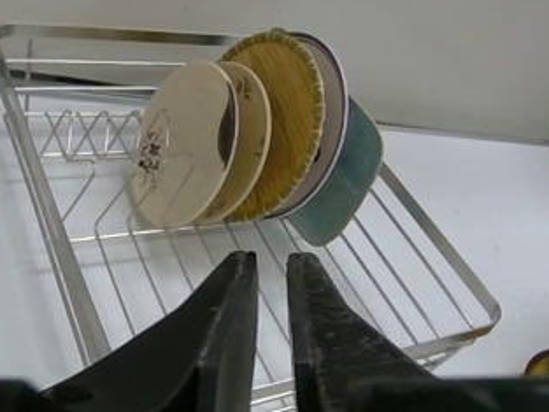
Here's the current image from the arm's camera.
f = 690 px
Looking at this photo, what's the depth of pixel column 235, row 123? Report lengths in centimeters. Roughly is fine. 56 centimeters
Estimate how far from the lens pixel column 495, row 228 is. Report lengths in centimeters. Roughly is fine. 82 centimeters
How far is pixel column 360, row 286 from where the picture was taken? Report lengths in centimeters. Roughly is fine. 67 centimeters
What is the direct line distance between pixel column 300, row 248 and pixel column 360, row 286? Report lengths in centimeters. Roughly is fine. 7 centimeters
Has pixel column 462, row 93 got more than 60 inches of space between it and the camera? no
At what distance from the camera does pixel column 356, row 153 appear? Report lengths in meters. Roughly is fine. 0.58 meters
